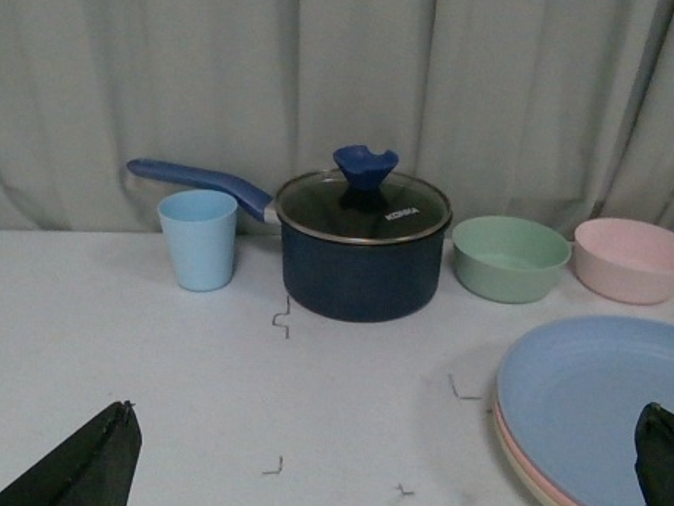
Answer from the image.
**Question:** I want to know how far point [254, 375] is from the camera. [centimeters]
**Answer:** Roughly 50.0 centimeters.

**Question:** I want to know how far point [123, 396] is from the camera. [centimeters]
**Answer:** Roughly 47.3 centimeters.

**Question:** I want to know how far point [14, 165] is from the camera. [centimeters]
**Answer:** Roughly 65.4 centimeters.

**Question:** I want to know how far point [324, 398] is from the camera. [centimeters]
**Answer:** Roughly 47.7 centimeters.

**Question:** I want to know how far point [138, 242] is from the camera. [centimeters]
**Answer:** Roughly 70.4 centimeters.

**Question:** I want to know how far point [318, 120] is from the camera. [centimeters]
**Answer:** Roughly 62.4 centimeters.

